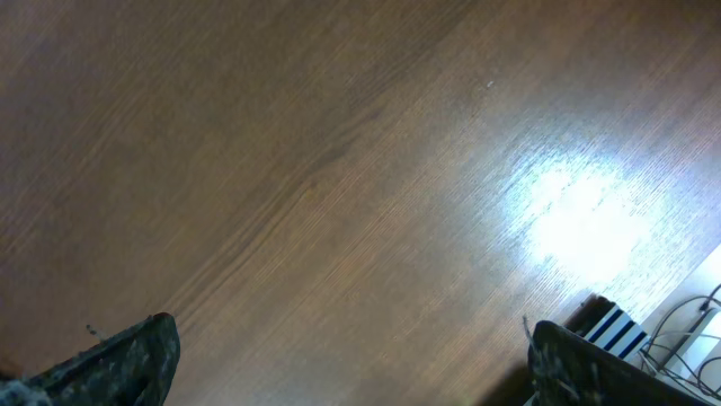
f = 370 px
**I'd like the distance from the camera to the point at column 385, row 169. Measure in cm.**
37.3 cm.

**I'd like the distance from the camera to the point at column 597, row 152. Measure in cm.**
38.8 cm.

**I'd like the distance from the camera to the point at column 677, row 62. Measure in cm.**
38.2 cm.

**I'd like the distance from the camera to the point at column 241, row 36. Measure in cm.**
34.8 cm.

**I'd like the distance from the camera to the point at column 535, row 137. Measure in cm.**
38.1 cm.

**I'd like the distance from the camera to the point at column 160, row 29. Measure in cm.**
34.2 cm.

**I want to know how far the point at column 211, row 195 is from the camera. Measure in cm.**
36.4 cm.

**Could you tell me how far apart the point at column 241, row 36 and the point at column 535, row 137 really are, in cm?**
31.2 cm.

